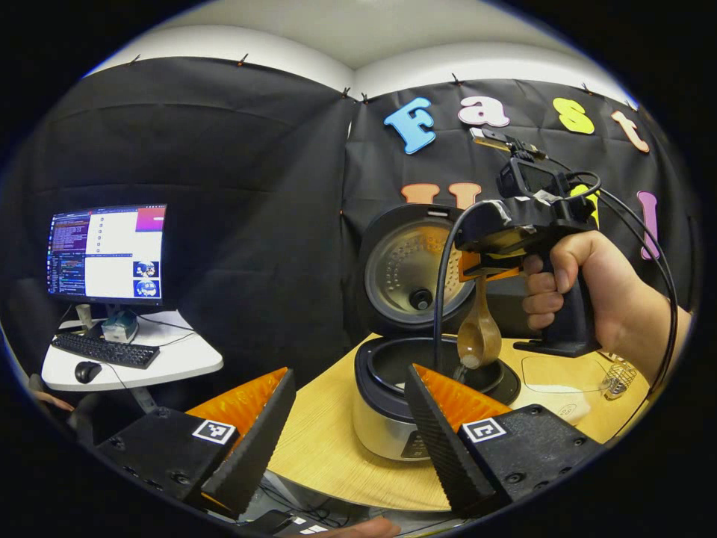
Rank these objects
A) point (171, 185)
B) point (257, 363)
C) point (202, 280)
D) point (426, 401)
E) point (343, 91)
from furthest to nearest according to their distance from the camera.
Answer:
point (343, 91) > point (257, 363) > point (202, 280) > point (171, 185) > point (426, 401)

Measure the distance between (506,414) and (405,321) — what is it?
1.027 ft

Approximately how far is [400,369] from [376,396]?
5.74 inches

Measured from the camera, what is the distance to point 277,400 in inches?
3.86

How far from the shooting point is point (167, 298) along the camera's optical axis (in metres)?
0.618

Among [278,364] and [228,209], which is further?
[278,364]

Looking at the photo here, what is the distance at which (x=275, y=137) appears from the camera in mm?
776

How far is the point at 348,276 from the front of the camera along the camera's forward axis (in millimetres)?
981

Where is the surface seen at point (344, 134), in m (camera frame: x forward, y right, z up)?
(0.992, -0.065, 0.753)

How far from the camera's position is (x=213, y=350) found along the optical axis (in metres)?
0.431

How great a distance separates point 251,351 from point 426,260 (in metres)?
0.791

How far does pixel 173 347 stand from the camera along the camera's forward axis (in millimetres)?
396

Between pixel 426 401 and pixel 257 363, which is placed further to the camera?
pixel 257 363

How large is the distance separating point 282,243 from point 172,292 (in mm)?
467

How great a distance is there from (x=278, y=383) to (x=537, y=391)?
0.490 metres

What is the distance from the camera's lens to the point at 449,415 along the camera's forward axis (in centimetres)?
8.1

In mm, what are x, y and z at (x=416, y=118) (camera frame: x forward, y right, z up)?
(842, 263, 767)

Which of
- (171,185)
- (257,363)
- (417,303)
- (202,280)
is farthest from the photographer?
(257,363)

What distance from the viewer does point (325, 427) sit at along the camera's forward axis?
275 mm

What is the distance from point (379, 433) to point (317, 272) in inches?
31.43

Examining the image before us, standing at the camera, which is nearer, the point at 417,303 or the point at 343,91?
the point at 417,303

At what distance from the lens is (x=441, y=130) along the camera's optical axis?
79.8 centimetres

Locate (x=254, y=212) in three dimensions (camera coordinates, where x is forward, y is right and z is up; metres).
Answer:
(0.793, -0.384, 0.237)
